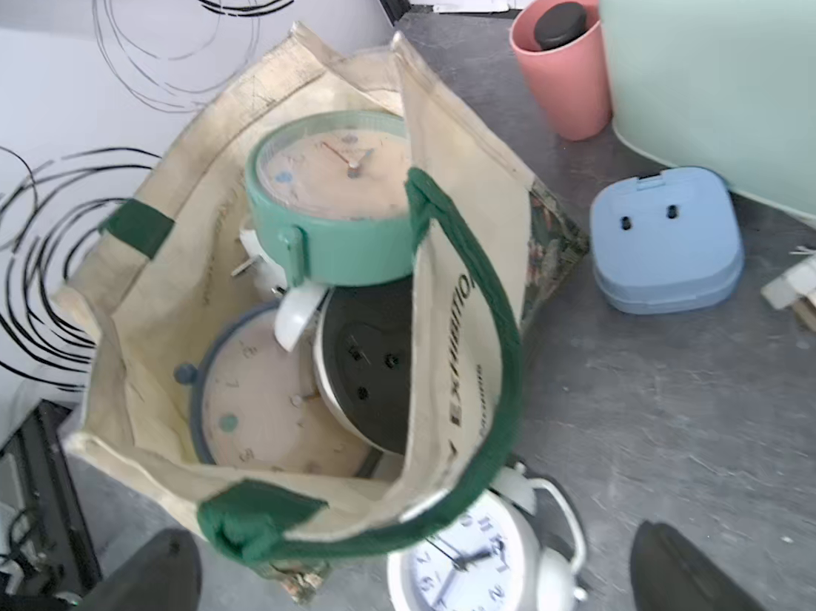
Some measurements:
Question: From the wrist camera's view, if the gripper slides right, is it moving away from or toward the pink cup? Answer in JSON.
Answer: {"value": "toward"}

Question: If the gripper and the pink cup were listed in the camera's left-to-right order, would the pink cup come first? Answer in JSON.
Answer: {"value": "no"}

